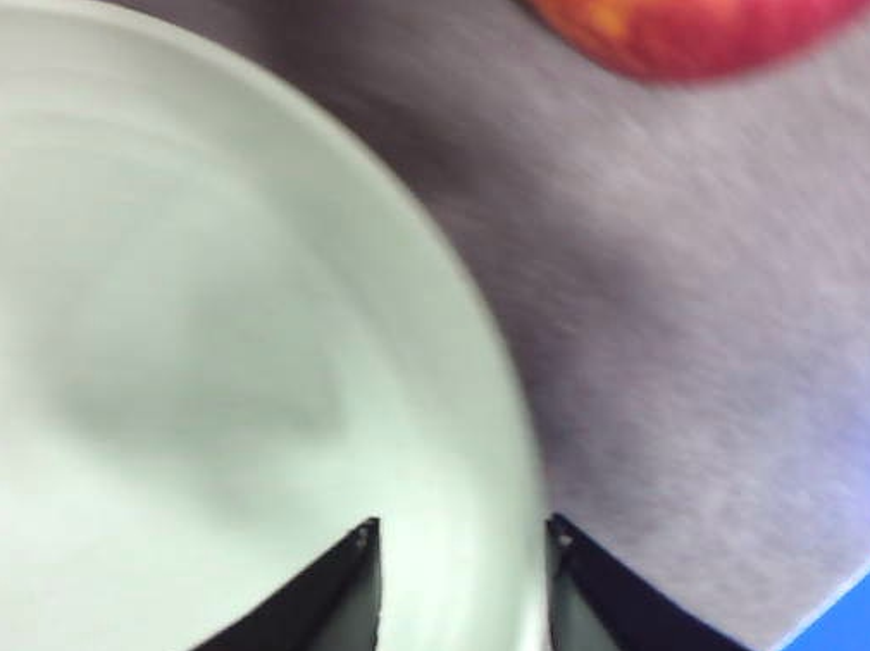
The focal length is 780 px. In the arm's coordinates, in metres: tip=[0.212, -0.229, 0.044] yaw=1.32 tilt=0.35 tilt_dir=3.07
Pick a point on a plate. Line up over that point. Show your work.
Plate: at (200, 348)
Going straight down, the gripper lands at: (472, 515)
Error right in the picture ≈ -0.056 m
Error up in the picture ≈ 0.035 m
Picture right, in the arm's axes = (cos(yaw), sin(yaw)) = (cos(1.32), sin(1.32)) = (0.248, 0.969)
Picture up, in the arm's axes = (-sin(yaw), cos(yaw)) = (-0.969, 0.248)
Move = error right × picture right + error up × picture up = -0.056 × (0.248, 0.969) + 0.035 × (-0.969, 0.248) = (-0.048, -0.046) m
New position = tip + move = (0.212, -0.229) + (-0.048, -0.046) = (0.164, -0.275) m
Distance to move = √((-0.048)² + (-0.046)²) = 0.066 m
Already lined up (within 0.02 m)? 0.066 ≥ 0.02, so no
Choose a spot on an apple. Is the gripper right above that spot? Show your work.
Apple: at (648, 23)
Going straight down, the gripper lands at: (472, 515)
Error right in the picture ≈ 0.028 m
Error up in the picture ≈ 0.079 m
Picture right, in the arm's axes = (cos(yaw), sin(yaw)) = (cos(1.32), sin(1.32)) = (0.248, 0.969)
Picture up, in the arm's axes = (-sin(yaw), cos(yaw)) = (-0.969, 0.248)
Move = error right × picture right + error up × picture up = 0.028 × (0.248, 0.969) + 0.079 × (-0.969, 0.248) = (-0.070, 0.047) m
New position = tip + move = (0.212, -0.229) + (-0.070, 0.047) = (0.142, -0.182) m
Distance to move = √((-0.070)² + 0.047²) = 0.084 m
Lined up (within 0.02 m)? 0.084 ≥ 0.02, so no
